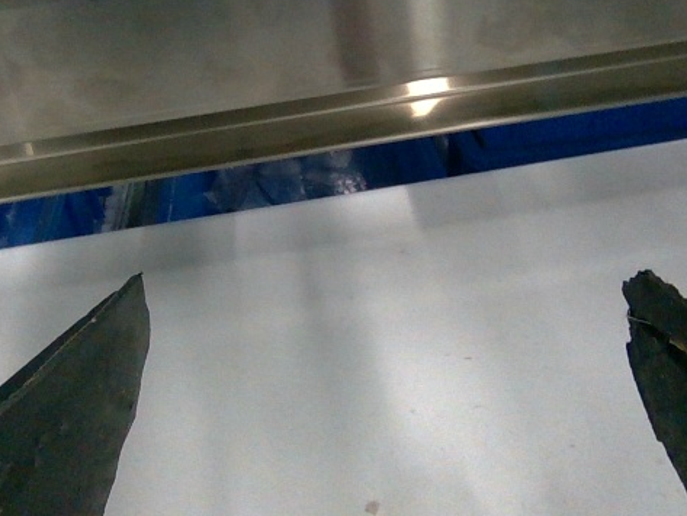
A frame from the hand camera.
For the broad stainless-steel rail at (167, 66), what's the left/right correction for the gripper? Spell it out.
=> seven centimetres to the left
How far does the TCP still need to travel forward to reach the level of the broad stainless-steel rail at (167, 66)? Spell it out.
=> fifteen centimetres
